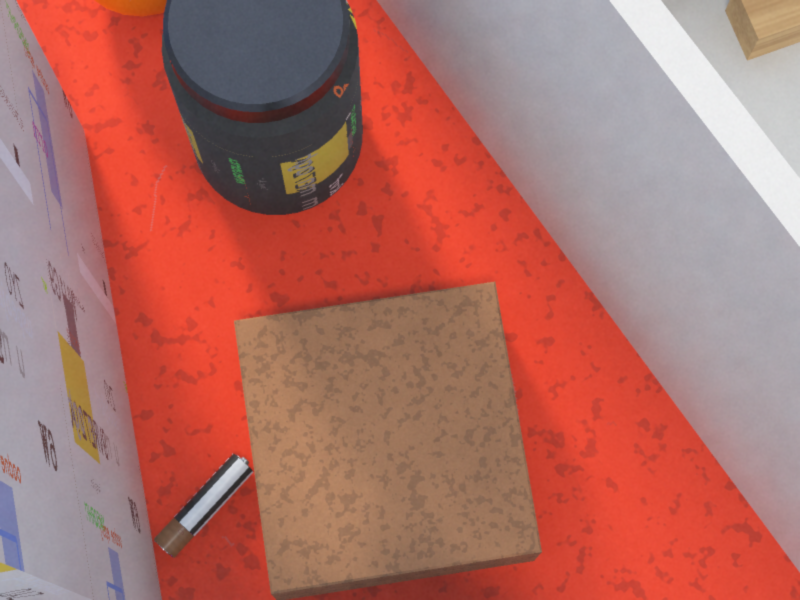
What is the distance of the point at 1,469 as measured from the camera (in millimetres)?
396

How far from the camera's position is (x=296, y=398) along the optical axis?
2.082 ft

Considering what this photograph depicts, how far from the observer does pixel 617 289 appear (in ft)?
2.125

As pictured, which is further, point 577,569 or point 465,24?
point 577,569

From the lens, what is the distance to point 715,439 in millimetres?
651

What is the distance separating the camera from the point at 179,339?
678mm

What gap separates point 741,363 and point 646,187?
0.225 feet

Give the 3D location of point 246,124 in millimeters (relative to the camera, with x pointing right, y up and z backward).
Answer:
(-52, 59, -590)

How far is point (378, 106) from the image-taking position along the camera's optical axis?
2.299ft

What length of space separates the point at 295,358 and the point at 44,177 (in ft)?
0.413

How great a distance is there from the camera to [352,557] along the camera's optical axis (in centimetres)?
62.1

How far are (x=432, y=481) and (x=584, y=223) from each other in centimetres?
10.8

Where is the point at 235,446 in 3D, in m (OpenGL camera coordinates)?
(-0.063, -0.056, -0.668)

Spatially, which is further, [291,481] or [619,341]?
[619,341]

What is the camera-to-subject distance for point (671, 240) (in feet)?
1.818

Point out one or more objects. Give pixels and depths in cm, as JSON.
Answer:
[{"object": "box", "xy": [386, 441], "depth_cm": 63.1}, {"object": "jar", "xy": [267, 97], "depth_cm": 57.5}]

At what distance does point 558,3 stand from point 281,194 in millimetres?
176

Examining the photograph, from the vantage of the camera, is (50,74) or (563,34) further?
(50,74)
